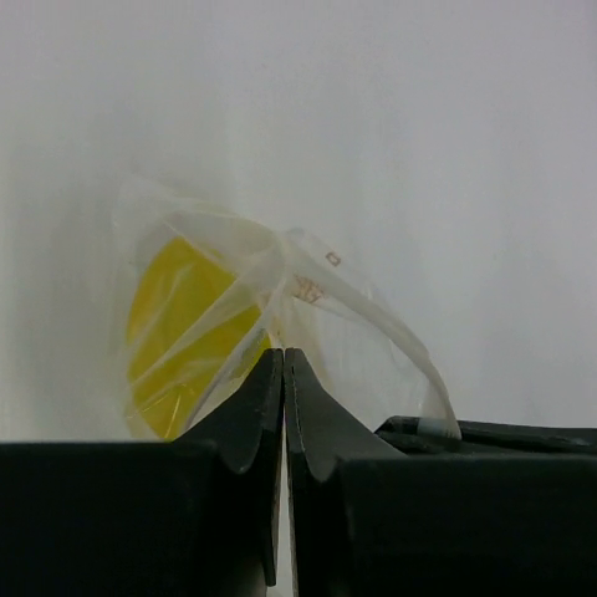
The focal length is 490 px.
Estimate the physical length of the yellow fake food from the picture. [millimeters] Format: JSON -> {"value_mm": 78}
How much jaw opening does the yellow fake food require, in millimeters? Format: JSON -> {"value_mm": 51}
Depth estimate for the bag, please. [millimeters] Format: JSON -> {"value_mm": 234}
